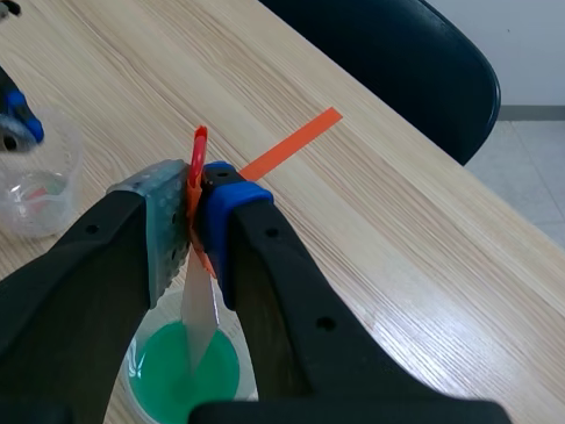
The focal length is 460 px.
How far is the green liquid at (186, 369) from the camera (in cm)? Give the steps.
Real size ≈ 8.1 cm
Opposite edges: (138, 402), (229, 341)
Size in pixels = √((229 - 138)² + (402 - 341)²) = 110 px
Depth = focal length · real size / size in pixels = 460 · 8.1 / 110 = 33.9 cm
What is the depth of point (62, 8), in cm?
56.9
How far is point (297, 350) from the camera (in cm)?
6.1
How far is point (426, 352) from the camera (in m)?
0.409
